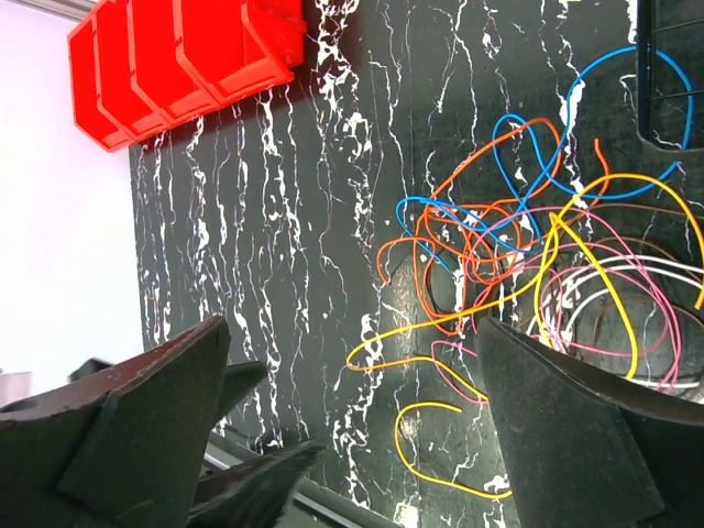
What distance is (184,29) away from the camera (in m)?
0.447

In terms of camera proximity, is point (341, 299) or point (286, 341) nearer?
point (341, 299)

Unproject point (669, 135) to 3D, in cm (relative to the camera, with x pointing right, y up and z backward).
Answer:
(18.3, 7.8, -24.9)

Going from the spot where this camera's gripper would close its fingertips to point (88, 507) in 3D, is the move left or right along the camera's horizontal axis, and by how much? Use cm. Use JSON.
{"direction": "left", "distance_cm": 4.4}

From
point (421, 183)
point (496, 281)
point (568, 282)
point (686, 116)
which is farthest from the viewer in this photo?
point (421, 183)

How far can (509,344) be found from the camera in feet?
0.390

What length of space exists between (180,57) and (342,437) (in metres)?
0.437

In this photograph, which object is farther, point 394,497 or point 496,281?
point 394,497

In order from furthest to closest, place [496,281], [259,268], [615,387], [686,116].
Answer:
[259,268], [496,281], [686,116], [615,387]

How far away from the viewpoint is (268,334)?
0.521 meters

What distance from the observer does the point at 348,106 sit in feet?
1.344

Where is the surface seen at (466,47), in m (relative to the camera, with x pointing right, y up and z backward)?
(0.084, 0.169, -0.327)

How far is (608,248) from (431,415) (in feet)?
0.655

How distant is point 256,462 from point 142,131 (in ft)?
1.843

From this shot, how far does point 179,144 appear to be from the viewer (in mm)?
629

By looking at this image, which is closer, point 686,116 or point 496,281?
point 686,116

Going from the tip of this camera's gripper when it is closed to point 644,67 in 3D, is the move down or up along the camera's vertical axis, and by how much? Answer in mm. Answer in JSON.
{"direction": "up", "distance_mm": 134}

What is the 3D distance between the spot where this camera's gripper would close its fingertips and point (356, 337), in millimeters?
281

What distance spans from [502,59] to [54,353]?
80.2 centimetres

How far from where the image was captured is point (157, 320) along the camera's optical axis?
726 mm

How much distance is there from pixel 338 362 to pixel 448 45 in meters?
0.308

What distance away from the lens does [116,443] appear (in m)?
0.080

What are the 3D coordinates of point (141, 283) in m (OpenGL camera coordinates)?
(-0.381, -0.026, -0.758)

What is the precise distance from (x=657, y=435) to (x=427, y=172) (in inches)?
12.42

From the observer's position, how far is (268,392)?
532 millimetres

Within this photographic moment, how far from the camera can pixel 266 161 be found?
0.497m

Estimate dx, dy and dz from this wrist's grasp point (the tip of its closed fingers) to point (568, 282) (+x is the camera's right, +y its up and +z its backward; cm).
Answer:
(14.6, 1.0, -14.3)
